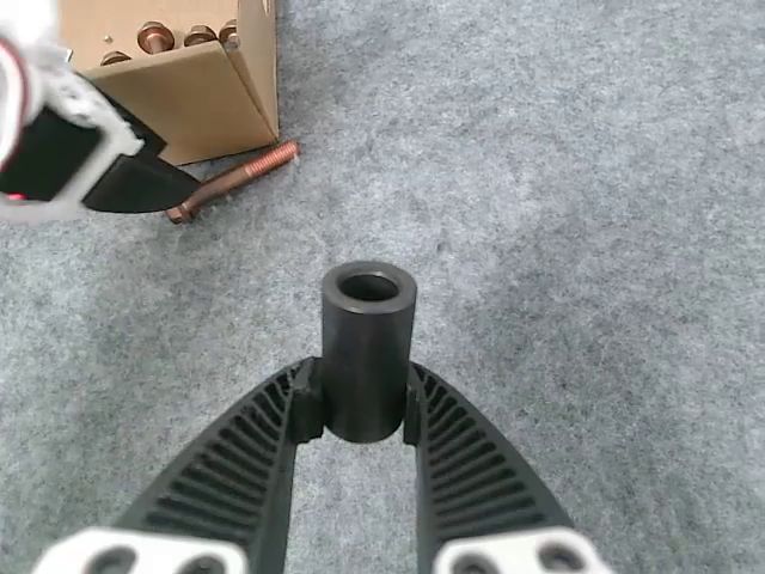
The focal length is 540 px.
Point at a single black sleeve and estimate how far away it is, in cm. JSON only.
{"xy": [367, 341], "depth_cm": 10.9}
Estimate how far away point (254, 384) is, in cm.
24.0
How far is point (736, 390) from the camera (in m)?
0.206
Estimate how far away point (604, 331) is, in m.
0.224
